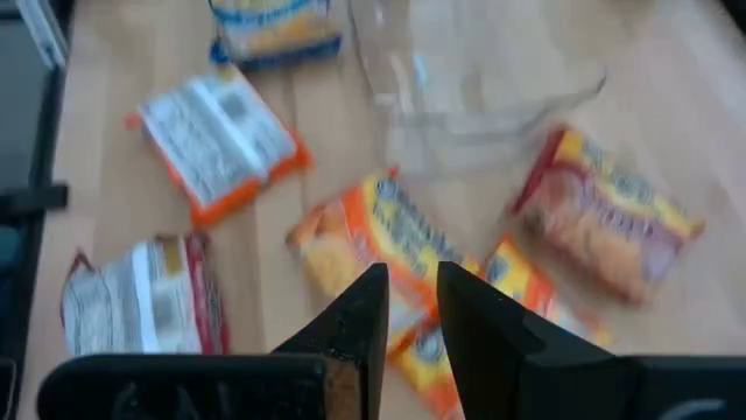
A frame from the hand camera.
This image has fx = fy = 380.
<question>Guess how far the packet seen at (591, 208) is from the lens. Measure in inches.</question>
<answer>11.5 inches</answer>
<question>Determine if the packet seen at (591, 208) is positioned left of the end effector.</question>
<answer>No</answer>
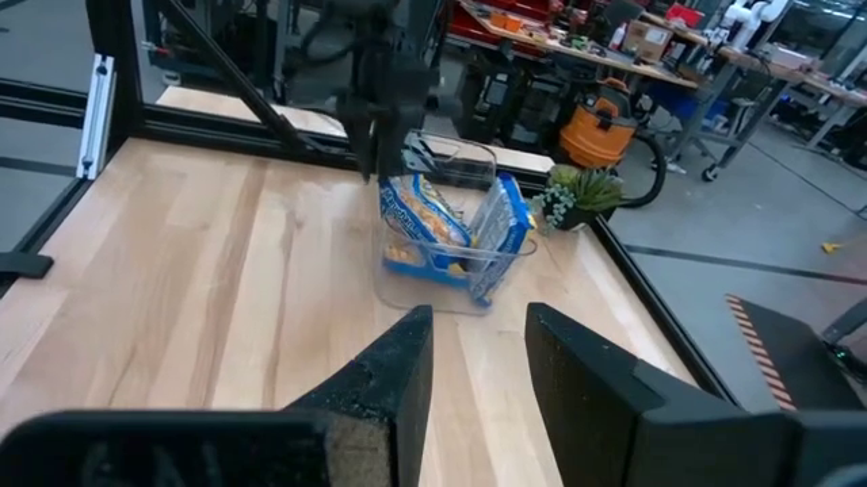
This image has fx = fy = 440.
<question>Guess how far the yellow-and-blue Maruchan packet seen at (501, 225) is from the lens. Measure in inches.</question>
<answer>18.3 inches</answer>
<question>Determine if the yellow-and-blue Maruchan packet seen at (501, 225) is positioned left of the end effector.</question>
<answer>No</answer>
